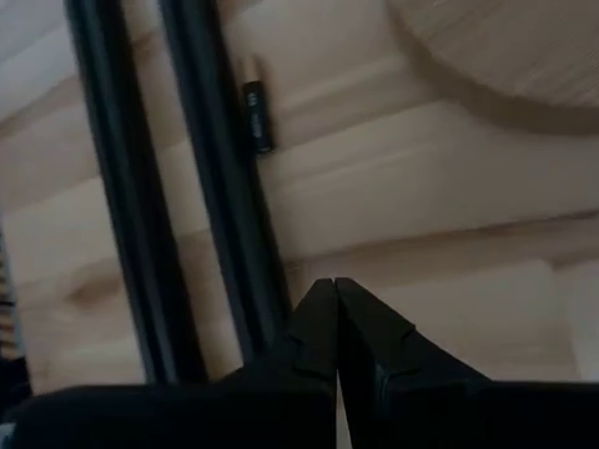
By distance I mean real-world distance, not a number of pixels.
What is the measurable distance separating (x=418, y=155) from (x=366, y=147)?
0.02 meters

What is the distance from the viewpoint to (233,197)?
0.17 meters

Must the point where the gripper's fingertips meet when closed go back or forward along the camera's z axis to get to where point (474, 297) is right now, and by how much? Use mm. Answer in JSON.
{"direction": "forward", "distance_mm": 45}

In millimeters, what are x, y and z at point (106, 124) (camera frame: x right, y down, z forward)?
(-95, -50, 197)

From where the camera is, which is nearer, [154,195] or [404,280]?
[404,280]

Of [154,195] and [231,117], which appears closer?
[231,117]

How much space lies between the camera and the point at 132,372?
21.5 centimetres

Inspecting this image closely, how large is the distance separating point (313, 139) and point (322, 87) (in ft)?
0.07

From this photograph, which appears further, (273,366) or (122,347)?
(122,347)

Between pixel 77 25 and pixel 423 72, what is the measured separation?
173 millimetres

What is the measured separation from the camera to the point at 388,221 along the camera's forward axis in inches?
6.51

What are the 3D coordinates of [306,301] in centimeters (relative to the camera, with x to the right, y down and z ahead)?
(0.1, 1.7, 8.9)

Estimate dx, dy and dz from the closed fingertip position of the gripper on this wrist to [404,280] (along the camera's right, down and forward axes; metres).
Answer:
(0.035, 0.002, 0.054)

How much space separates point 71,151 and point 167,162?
0.07 meters

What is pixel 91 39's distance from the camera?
19.9 cm

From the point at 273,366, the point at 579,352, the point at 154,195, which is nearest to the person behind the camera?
the point at 273,366

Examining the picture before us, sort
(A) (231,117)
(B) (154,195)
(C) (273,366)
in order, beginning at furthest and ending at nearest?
(B) (154,195)
(A) (231,117)
(C) (273,366)

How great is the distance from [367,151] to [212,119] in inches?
2.67

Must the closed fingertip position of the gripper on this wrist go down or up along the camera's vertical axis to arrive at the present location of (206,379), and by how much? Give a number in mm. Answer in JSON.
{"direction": "down", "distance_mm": 56}

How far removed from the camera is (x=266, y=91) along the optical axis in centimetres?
18.4

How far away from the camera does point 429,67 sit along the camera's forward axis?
15.8 cm

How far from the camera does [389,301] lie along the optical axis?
0.545ft

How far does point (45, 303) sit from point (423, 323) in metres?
0.22

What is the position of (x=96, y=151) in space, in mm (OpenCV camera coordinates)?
(-101, -36, 199)

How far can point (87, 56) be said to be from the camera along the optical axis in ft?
0.66

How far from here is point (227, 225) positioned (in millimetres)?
173

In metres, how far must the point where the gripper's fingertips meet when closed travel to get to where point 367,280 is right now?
0.06
